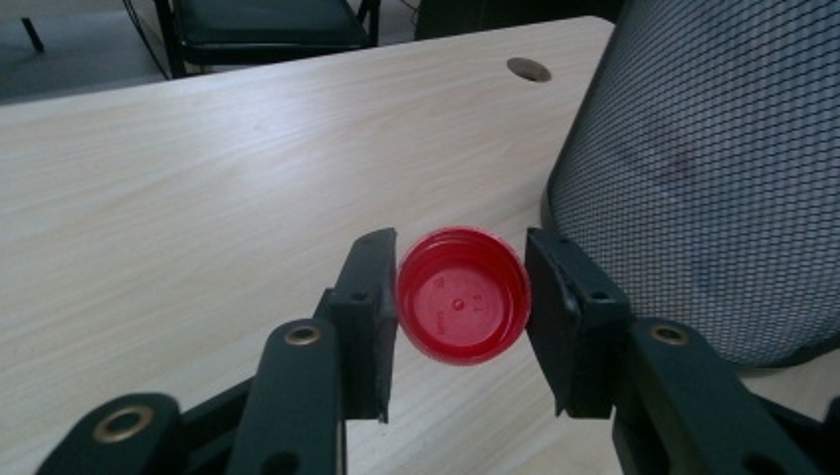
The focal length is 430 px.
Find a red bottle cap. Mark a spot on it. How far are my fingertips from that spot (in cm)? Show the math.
Where the fingertips would meet: at (459, 262), depth ≈ 11.2 cm
Red bottle cap: at (460, 295), depth ≈ 9.2 cm
Forward = object depth - fingertip depth = 9.2 - 11.2 = -2.0 cm
Right of the fingertips ≈ -0.2 cm
Down from the fingertips ≈ 0.6 cm
Total distance = √(forward² + right² + down²) = √((-2.0)² + (-0.2)² + 0.6²) = 2.1 cm
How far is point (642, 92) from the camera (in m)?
0.193
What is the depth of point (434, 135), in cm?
33.6
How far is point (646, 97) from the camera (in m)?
0.191
